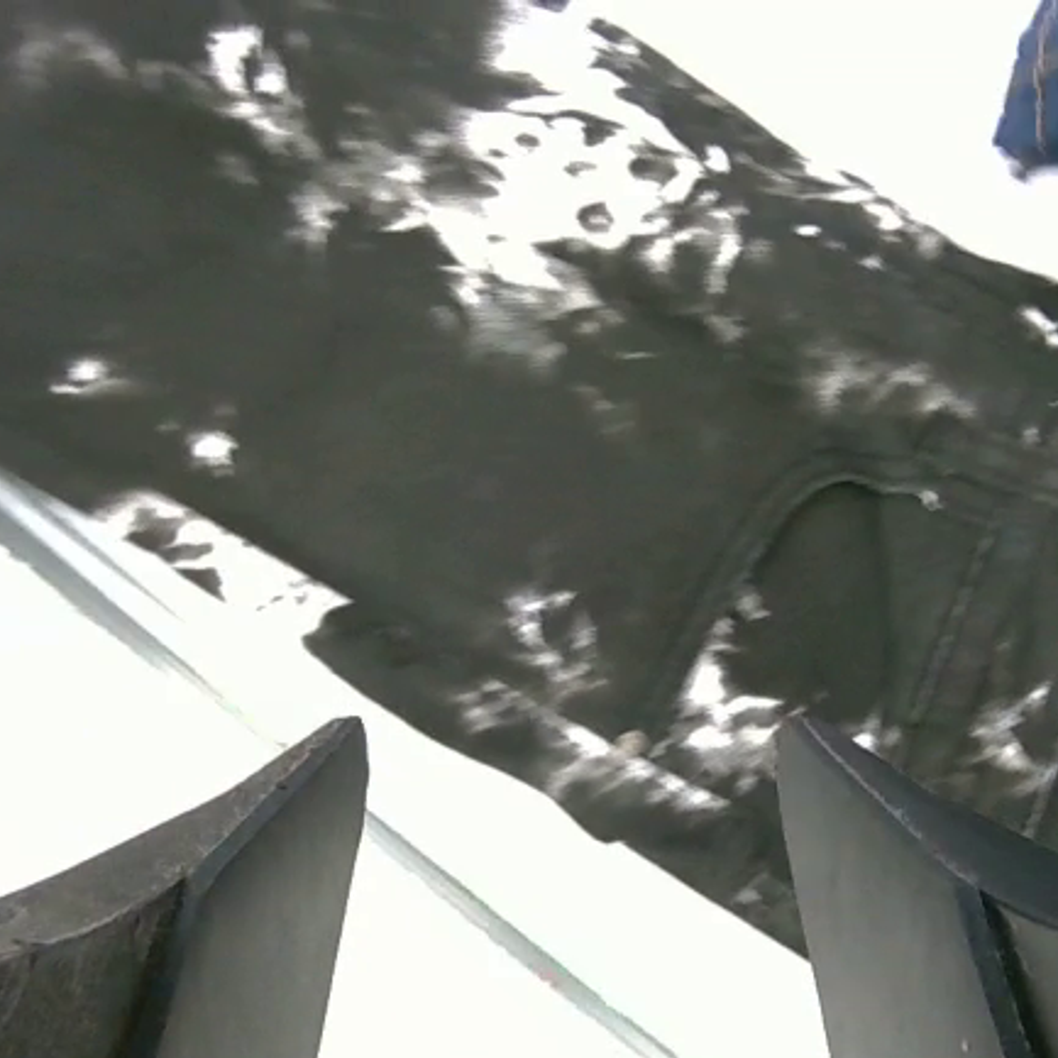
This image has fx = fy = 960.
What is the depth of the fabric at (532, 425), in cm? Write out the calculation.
Real size ~ 20.7 cm
Edges: (379, 697), (717, 99)
Apparent size = sqrt((717 - 379)**2 + (697 - 99)**2) = 687 px
Depth = focal length * real size / apparent size = 960 * 20.7 / 687 = 28.9 cm
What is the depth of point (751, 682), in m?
0.281
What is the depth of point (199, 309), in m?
0.315
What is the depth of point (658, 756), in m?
0.288
